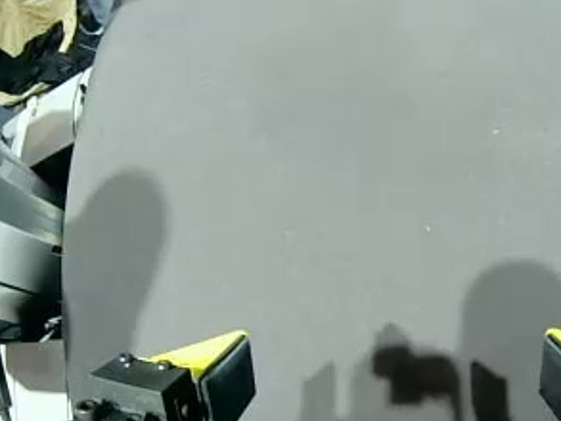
[INFO] measured depth of point (276, 215) (inches): 11.8
[INFO] point (159, 102) z-depth (inches): 15.6
[INFO] nearer the camera, point (234, 217) or point (75, 157): point (234, 217)
[INFO] depth of point (180, 215) (inches): 13.2
[INFO] range point (159, 102) to point (468, 226) (inches): 12.4
[INFO] deeper of point (496, 2) and point (468, 226): point (496, 2)
[INFO] true distance point (234, 217) to point (496, 2) (inches): 11.6
